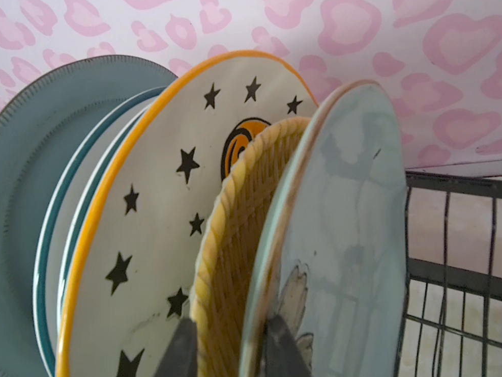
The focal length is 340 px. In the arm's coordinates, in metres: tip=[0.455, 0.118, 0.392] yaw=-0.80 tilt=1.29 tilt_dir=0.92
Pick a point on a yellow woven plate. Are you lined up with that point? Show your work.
Yellow woven plate: at (233, 231)
Where the gripper would land if lowered vertically: (243, 351)
Error right in the image ≈ 0.005 m, ignoring height (the point only appears left of the landing spot because of the viewpoint)
Error up in the image ≈ 0.029 m
Image right, in the arm's axes = (cos(yaw), sin(yaw)) = (cos(-0.80), sin(-0.80)) = (0.697, -0.717)
Image up, in the arm's axes = (-sin(yaw), cos(yaw)) = (0.717, 0.697)
Move = error right · image right + error up · image up = 0.005 · (0.697, -0.717) + 0.029 · (0.717, 0.697) = (0.024, 0.017) m
New position = tip + move = (0.455, 0.118) + (0.024, 0.017) = (0.479, 0.135) m
Length of the move = √(0.024² + 0.017²) = 0.029 m
Lined up (within 0.02 m)? 0.029 ≥ 0.02, so no
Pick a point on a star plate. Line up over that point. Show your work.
Star plate: at (165, 215)
Where the gripper would land if lowered vertically: (243, 351)
Error right in the image ≈ -0.033 m
Error up in the image ≈ 0.052 m
Image right, in the arm's axes = (cos(yaw), sin(yaw)) = (cos(-0.80), sin(-0.80)) = (0.697, -0.717)
Image up, in the arm's axes = (-sin(yaw), cos(yaw)) = (0.717, 0.697)
Move = error right · image right + error up · image up = -0.033 · (0.697, -0.717) + 0.052 · (0.717, 0.697) = (0.014, 0.060) m
New position = tip + move = (0.455, 0.118) + (0.014, 0.060) = (0.469, 0.178) m
Length of the move = √(0.014² + 0.060²) = 0.062 m
Lined up before the move (within 0.02 m)? 0.062 ≥ 0.02, so no
